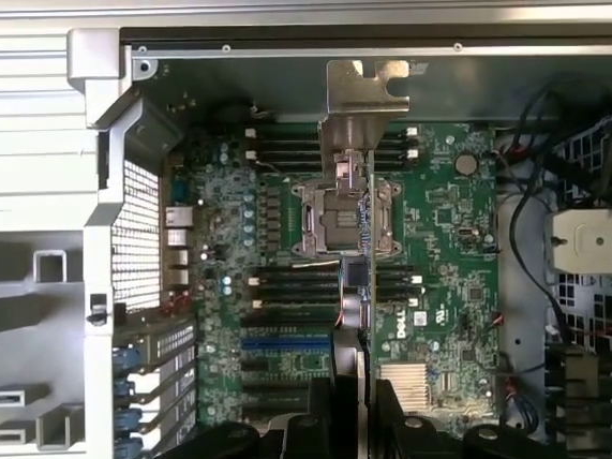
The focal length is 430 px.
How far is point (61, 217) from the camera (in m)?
0.419
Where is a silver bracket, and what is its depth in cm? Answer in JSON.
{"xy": [591, 240], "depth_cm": 31.9}
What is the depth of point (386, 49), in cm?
25.1
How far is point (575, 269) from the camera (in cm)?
31.8
